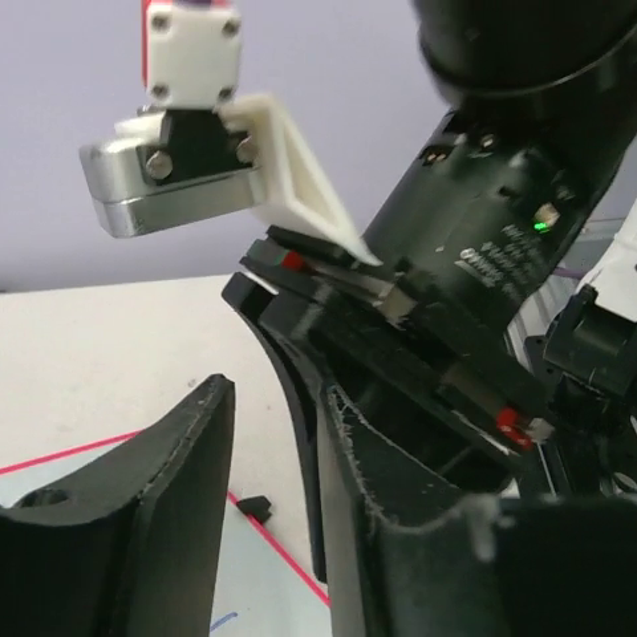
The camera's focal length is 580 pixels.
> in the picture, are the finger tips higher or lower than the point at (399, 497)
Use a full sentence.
In the picture, the finger tips appear higher than the point at (399, 497).
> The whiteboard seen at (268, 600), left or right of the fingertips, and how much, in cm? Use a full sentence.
Compared with the fingertips, the whiteboard seen at (268, 600) sits off to the side by 1.2 cm to the left.
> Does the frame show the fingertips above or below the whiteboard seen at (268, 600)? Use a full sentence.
The fingertips appear above the whiteboard seen at (268, 600) in the frame.
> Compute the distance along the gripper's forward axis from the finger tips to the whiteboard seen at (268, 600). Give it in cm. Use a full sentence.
In the gripper's forward direction, the gap from the tips to the whiteboard seen at (268, 600) measures 2.7 cm.
